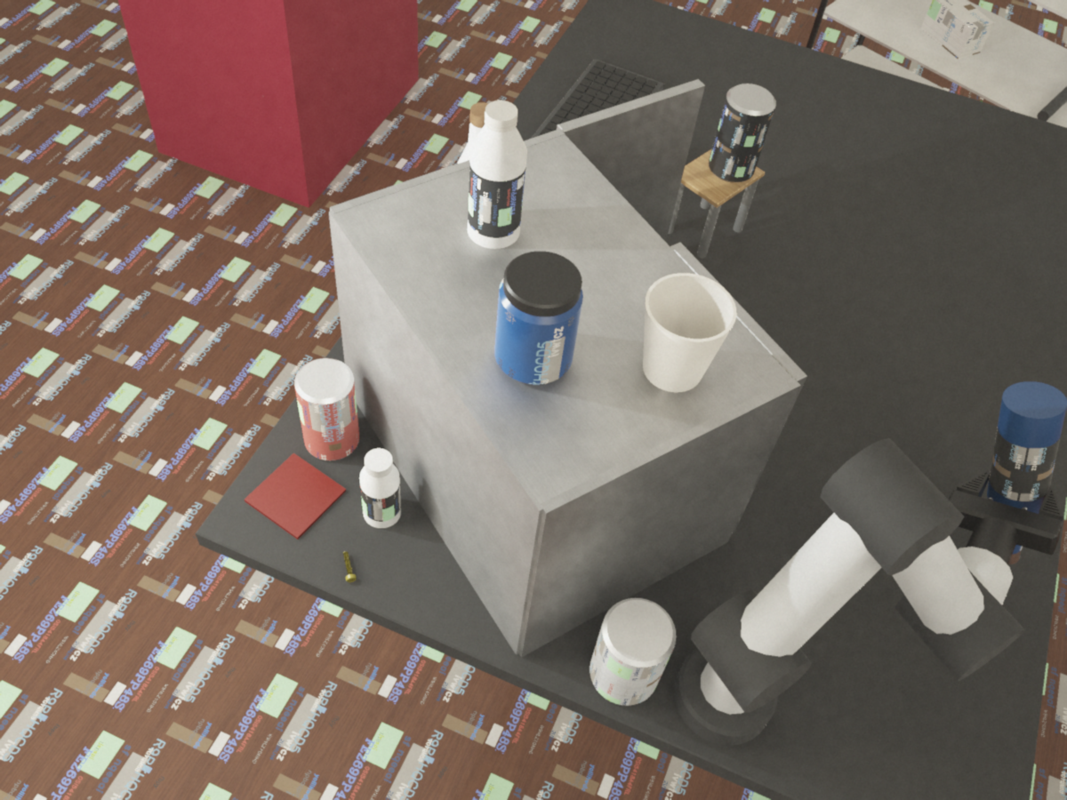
Does the tile @ (295, 496) sit beyond the 700 mm mark from the camera?
A. No
B. Yes
B. Yes

Please report the distance between the lens and the can @ (742, 132).
A. 360 mm
B. 704 mm
C. 1374 mm
C. 1374 mm

As seen in the photo, which lies farther from the camera: the surface at (460, 495) or the surface at (661, 165)?
A. the surface at (460, 495)
B. the surface at (661, 165)
B. the surface at (661, 165)

How far away from the viewer does the jar @ (538, 316) sit?
A. 185 mm
B. 525 mm
C. 884 mm
D. 311 mm
C. 884 mm

Out of the bottle @ (1026, 446) and the surface at (772, 472), which is closer in?
A. the bottle @ (1026, 446)
B. the surface at (772, 472)
A. the bottle @ (1026, 446)

depth of the surface at (385, 708) relative to the surface at (605, 603), how much more
A. 1212 mm
B. 656 mm
B. 656 mm

